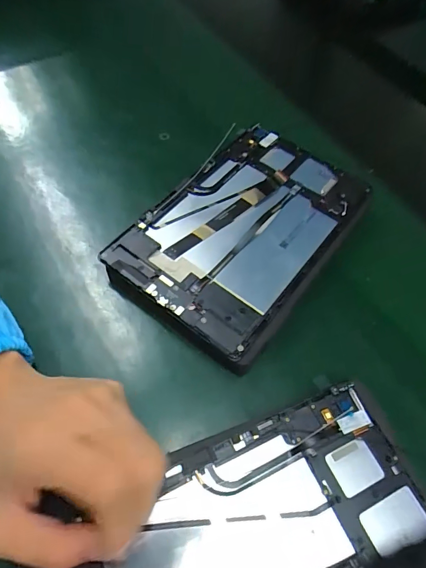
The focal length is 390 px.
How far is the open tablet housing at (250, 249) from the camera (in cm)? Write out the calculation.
Endpoints: (295, 143), (163, 324)
True size ≈ 21.2 cm
Size in the image = √((295 − 163)² + (324 − 143)²) = 224 px
Depth = focal length × true size / size in the image = 390 × 21.2 / 224 = 36.9 cm
